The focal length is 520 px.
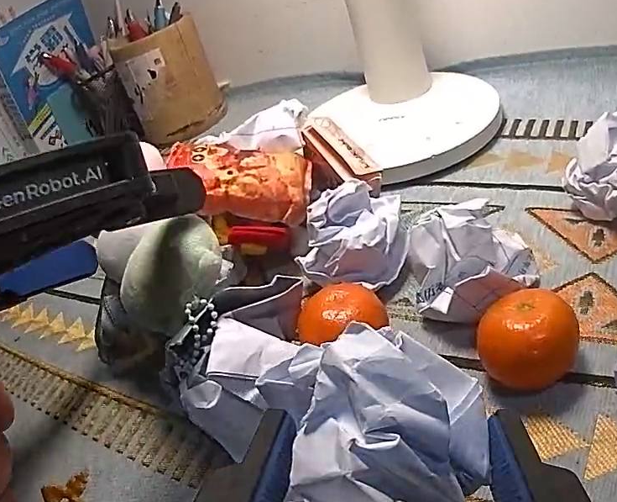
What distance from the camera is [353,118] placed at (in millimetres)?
385

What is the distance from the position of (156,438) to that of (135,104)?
1.256 feet

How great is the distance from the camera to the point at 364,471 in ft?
0.337

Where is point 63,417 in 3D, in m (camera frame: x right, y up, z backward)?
(-0.144, -0.091, -0.264)

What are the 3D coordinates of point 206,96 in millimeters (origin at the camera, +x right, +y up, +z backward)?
(-108, 159, -515)

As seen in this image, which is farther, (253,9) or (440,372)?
(253,9)

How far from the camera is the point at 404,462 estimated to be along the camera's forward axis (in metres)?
0.101

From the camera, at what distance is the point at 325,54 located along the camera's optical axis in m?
0.480

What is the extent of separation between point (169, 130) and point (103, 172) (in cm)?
39.5

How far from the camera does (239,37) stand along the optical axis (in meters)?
0.513

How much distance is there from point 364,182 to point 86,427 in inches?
7.70

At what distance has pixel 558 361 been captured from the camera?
167 mm

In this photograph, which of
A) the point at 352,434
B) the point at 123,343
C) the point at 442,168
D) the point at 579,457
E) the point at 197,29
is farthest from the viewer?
the point at 197,29

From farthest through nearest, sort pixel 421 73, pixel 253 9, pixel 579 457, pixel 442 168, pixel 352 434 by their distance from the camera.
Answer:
pixel 253 9 → pixel 421 73 → pixel 442 168 → pixel 579 457 → pixel 352 434

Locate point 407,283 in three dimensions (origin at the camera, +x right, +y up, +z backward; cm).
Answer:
(4.9, -1.6, -25.3)

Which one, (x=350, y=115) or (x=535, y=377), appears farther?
(x=350, y=115)

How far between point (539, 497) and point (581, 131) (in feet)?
0.988

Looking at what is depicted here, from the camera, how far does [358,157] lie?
27.6cm

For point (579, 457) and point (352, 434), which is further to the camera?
point (579, 457)

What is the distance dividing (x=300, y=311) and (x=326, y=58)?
13.22 inches

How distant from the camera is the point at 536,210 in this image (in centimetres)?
26.3

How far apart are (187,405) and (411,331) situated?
4.10 inches

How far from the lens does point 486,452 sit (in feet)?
0.343
